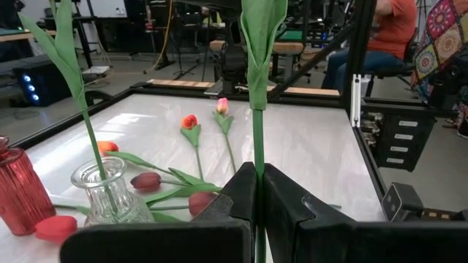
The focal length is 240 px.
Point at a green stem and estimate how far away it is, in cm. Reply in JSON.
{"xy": [259, 150], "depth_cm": 10.0}
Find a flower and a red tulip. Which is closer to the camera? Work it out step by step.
Flower: pixel (189, 120), depth ≈ 59.1 cm
Red tulip: pixel (145, 183), depth ≈ 39.4 cm
Depths: 39.4 < 59.1
Answer: red tulip
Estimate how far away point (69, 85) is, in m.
0.226
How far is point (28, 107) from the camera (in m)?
2.948
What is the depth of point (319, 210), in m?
0.063
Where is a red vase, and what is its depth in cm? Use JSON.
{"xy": [26, 207], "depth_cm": 31.5}
